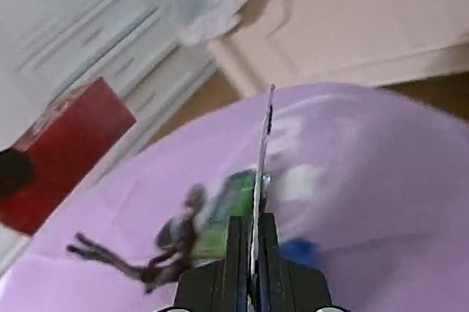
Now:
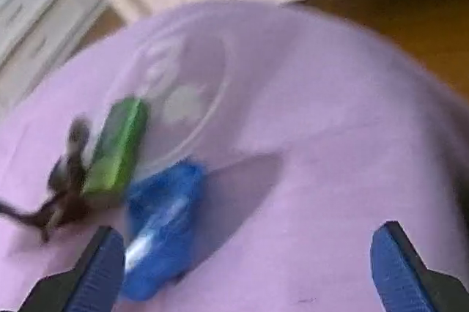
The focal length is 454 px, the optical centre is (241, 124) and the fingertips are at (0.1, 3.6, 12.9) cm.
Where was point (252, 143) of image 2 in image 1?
[362, 229]
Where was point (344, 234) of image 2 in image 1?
out of view
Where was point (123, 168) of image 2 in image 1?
[237, 236]
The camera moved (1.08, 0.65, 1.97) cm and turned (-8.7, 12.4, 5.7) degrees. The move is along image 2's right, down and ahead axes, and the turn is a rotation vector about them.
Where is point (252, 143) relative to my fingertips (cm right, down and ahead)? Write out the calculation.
Same point in image 1: (362, 229)
Lens distortion: too large to triangulate
Depth ≈ 22.9 cm
Right of the camera = (x - centre x) · depth / focal length = (252 - 241) · 22.9 / 454 = 0.6 cm
Down from the camera = (y - centre y) · depth / focal length = (143 - 124) · 22.9 / 454 = 1.0 cm
From the fingertips = (right, down, depth) - fingertips = (0.6, 1.0, 22.9) - (0.1, 3.6, 12.9) = (0.5, -2.6, 10.0) cm
Is that point where the fingertips would close? no
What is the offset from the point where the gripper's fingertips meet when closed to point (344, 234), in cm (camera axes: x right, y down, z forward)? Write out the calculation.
Same point in image 1: out of view, so can't triangulate
Depth ≈ 16.6 cm
Right of the camera ≈ 3.9 cm
Down from the camera ≈ 4.2 cm
From the fingertips = (right, down, depth) - fingertips = (3.9, 4.2, 16.6) - (0.1, 3.6, 12.9) = (3.8, 0.6, 3.7) cm
Is that point where the fingertips would close? no
